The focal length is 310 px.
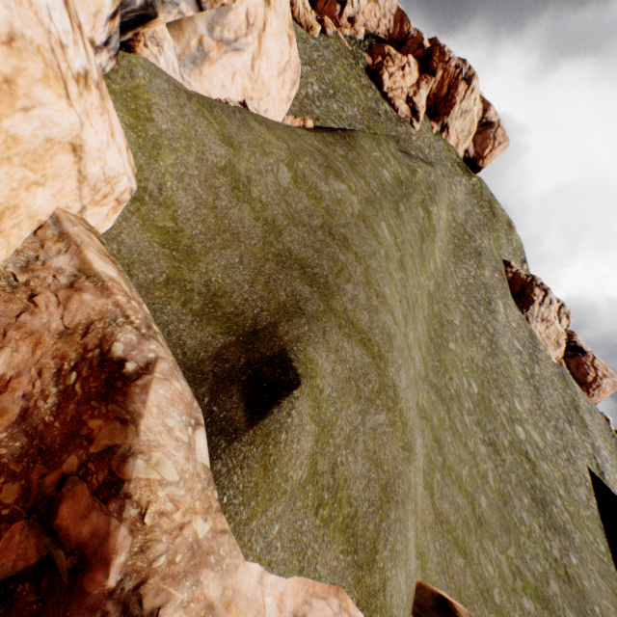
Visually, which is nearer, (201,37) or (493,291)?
(201,37)

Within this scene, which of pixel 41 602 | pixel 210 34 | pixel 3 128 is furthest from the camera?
pixel 210 34

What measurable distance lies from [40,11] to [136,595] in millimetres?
7947

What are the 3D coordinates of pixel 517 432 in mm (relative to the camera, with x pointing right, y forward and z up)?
(16343, 24156, -9700)

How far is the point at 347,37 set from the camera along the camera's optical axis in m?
50.3

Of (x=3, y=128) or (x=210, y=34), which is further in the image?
(x=210, y=34)

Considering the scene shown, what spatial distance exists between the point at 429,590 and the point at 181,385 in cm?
1009

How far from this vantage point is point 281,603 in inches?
229

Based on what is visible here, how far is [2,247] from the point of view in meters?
4.97

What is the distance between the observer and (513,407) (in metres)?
26.2

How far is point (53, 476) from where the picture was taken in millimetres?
4566

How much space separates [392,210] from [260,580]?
19537 mm

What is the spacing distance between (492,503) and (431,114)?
62.3 m

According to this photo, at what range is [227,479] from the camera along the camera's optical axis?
6012 millimetres

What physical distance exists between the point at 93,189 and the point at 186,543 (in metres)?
6.81

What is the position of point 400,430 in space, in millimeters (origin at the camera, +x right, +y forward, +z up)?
(3026, 10141, -4009)

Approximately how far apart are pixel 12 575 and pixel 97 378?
258 cm

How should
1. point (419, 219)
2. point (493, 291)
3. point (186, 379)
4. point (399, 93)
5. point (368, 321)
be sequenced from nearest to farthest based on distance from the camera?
point (186, 379), point (368, 321), point (419, 219), point (493, 291), point (399, 93)

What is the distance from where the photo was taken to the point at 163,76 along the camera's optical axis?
9.80 m

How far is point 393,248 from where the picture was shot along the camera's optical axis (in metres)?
17.9

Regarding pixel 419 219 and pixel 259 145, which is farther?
pixel 419 219

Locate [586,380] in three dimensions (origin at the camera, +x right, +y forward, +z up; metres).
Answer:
(41.92, 46.50, -10.83)

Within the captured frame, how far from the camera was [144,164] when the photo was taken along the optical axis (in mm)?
8516
